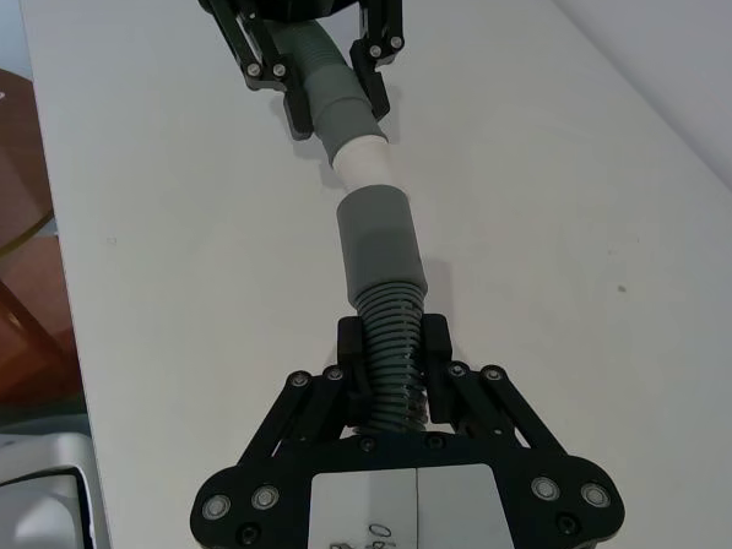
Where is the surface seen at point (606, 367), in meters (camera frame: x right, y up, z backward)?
(0.142, -0.055, -0.283)

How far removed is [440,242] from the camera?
12.87 inches

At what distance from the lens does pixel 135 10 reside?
44.0 cm

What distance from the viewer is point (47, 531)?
46.5cm

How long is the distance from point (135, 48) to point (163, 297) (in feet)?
0.807

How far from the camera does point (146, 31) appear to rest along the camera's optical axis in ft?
1.402

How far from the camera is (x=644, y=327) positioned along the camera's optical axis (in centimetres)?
29.2

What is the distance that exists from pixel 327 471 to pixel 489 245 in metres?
0.237

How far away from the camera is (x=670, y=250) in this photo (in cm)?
31.2

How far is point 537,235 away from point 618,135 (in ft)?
0.358

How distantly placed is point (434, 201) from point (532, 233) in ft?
0.230

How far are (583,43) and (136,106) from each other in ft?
1.209

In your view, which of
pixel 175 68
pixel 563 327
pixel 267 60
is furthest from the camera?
pixel 175 68

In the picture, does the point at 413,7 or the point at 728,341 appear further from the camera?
the point at 413,7

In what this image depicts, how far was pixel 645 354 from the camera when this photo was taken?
0.935 ft

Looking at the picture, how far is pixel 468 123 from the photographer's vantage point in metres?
0.372

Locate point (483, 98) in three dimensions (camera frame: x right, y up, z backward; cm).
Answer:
(9.3, 13.9, -38.1)

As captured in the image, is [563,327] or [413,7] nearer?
[563,327]

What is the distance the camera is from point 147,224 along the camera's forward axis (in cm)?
33.8

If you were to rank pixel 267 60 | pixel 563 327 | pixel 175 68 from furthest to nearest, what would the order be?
pixel 175 68 → pixel 563 327 → pixel 267 60

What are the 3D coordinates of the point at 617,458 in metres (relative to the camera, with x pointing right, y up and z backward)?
(0.137, -0.101, -0.259)

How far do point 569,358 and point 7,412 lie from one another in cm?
73.5

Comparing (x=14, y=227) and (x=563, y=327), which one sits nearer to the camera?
(x=563, y=327)
